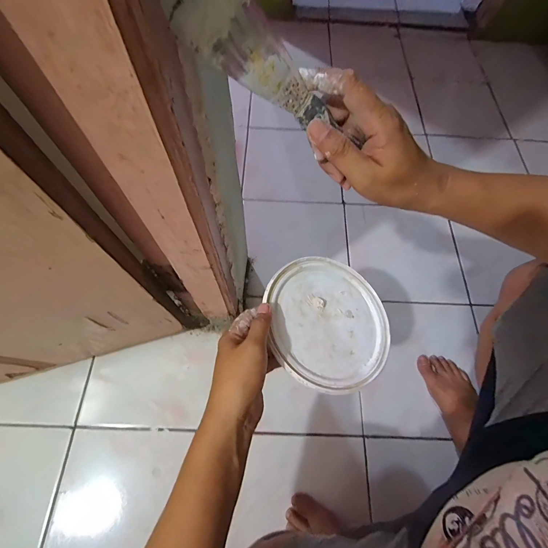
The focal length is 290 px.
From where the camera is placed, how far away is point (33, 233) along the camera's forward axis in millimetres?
250

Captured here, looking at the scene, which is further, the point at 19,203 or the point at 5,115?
the point at 19,203

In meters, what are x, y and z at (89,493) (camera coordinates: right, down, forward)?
(-0.355, 0.422, 0.560)

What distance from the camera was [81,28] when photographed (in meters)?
0.15

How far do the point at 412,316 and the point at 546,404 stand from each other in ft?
1.28

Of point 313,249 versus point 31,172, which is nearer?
point 31,172

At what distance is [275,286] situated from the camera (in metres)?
0.38

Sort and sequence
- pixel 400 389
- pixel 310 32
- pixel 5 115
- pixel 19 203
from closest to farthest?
pixel 5 115
pixel 19 203
pixel 400 389
pixel 310 32

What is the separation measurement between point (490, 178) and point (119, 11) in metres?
0.31

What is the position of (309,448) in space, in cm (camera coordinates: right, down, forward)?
(7.5, 37.2, 62.2)

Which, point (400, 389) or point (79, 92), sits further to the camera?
point (400, 389)

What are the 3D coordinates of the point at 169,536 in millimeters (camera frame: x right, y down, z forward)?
(-83, 209, 232)

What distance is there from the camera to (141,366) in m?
0.65

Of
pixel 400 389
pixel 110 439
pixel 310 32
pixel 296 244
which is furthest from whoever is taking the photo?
pixel 310 32

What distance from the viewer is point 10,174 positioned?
200 millimetres

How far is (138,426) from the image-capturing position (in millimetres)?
607

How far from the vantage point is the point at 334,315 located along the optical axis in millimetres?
392

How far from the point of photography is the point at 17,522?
54.5 cm

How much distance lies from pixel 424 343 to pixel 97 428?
756 millimetres

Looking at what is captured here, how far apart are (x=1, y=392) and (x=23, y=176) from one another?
2.143ft

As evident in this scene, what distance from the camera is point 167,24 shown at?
0.18 metres

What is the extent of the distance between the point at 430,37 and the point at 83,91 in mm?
1592

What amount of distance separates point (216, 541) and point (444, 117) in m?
1.51
